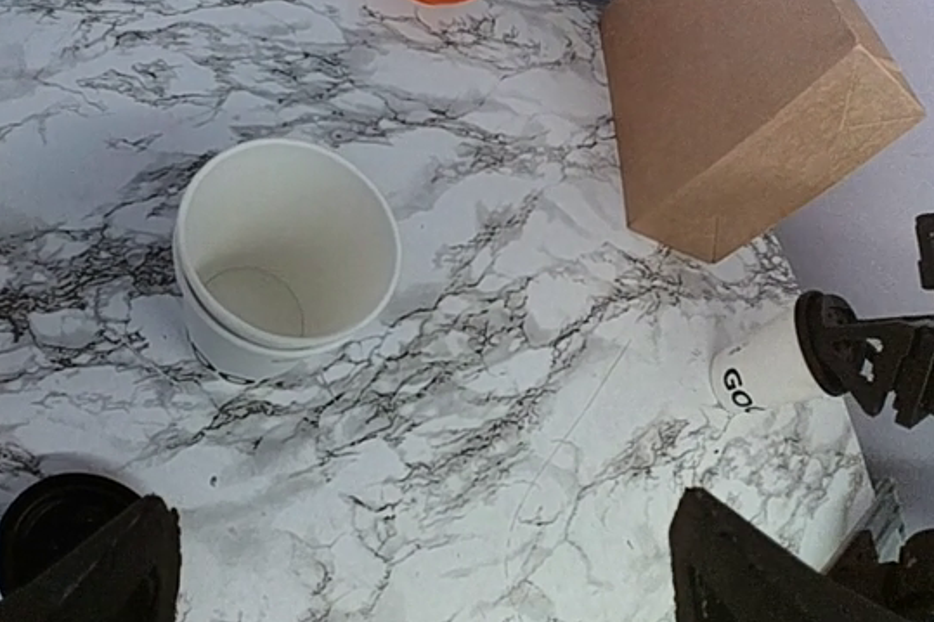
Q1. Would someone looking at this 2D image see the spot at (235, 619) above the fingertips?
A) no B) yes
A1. A

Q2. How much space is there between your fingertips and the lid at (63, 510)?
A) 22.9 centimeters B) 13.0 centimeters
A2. A

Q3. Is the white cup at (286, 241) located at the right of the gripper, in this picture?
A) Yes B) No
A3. B

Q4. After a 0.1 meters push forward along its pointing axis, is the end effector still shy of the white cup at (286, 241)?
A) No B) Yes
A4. B

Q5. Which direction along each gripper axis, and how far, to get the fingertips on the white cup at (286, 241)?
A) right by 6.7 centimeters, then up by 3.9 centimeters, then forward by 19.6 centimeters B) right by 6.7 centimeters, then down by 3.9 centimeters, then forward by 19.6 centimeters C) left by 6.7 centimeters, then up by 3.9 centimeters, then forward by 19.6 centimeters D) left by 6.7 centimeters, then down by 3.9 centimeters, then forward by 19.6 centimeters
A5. D

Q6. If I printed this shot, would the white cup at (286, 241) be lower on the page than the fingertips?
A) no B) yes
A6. A

